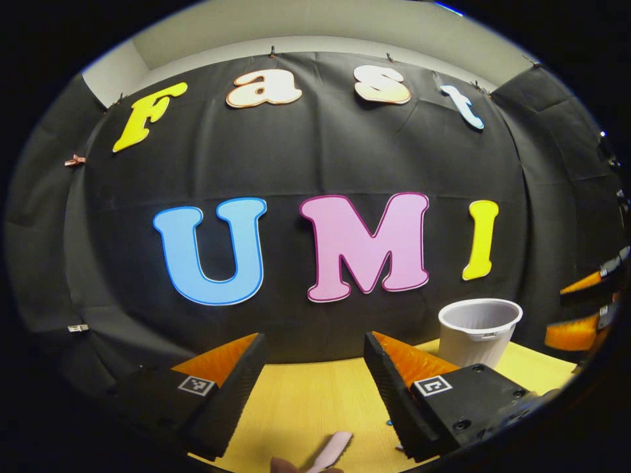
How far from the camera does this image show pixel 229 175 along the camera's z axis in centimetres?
47.7

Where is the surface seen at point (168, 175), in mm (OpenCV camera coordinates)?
(-411, -199, 462)

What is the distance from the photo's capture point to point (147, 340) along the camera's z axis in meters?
0.466

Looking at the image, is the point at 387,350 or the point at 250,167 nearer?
the point at 387,350

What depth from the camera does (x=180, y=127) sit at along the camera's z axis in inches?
18.30

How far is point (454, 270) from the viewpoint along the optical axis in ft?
1.800

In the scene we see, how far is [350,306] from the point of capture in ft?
1.752

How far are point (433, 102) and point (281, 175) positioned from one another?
0.662 m

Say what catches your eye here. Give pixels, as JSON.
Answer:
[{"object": "counter", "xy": [312, 400]}, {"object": "white bin", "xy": [479, 331]}]

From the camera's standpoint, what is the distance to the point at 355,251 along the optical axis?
1.673ft

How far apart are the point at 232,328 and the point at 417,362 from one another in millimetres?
557

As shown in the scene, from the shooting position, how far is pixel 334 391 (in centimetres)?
42.6

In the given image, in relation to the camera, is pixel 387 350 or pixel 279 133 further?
pixel 279 133

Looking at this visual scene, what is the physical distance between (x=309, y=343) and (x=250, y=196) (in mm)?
493

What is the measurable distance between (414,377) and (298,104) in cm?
67.3

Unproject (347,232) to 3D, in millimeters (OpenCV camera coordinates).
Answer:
(77, -12, 502)

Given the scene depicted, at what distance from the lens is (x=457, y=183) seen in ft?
1.756

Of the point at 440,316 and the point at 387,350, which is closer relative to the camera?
the point at 387,350
